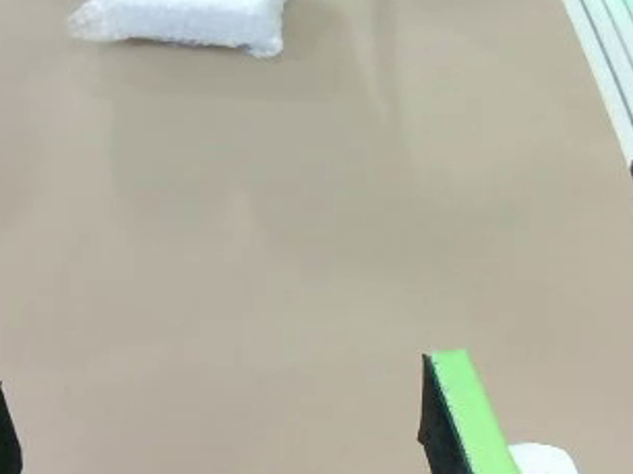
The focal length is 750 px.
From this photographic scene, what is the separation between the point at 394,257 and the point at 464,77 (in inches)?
7.05

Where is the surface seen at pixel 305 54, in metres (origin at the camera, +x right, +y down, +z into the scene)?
(-0.008, -0.151, 0.616)

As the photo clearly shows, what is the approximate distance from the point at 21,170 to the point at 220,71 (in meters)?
0.181

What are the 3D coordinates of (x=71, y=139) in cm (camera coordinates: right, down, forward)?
(-19.3, -7.6, 56.9)

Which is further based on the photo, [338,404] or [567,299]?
[567,299]

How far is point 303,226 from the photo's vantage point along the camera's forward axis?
54.4 cm

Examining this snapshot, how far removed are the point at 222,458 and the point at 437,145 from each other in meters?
0.285

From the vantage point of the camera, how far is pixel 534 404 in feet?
1.612

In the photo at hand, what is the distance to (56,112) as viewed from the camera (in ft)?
1.902

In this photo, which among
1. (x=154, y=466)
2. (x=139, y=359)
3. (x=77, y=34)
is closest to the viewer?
(x=154, y=466)

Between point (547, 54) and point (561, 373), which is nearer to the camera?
point (561, 373)

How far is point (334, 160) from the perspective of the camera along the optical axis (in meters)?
0.569

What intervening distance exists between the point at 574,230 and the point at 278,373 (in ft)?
0.809

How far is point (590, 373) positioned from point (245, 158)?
11.81 inches

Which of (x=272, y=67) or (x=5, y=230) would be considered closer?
(x=5, y=230)

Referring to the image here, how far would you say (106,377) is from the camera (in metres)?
0.486

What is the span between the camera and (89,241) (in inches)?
20.89

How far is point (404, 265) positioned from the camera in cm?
53.4

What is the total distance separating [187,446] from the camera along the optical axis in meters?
0.468

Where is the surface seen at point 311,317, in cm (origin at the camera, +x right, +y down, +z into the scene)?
(-0.3, 5.5, 51.2)

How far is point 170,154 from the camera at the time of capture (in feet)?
1.858

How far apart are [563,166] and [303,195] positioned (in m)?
0.210

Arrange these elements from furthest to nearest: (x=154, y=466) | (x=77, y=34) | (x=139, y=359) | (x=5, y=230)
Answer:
1. (x=77, y=34)
2. (x=5, y=230)
3. (x=139, y=359)
4. (x=154, y=466)
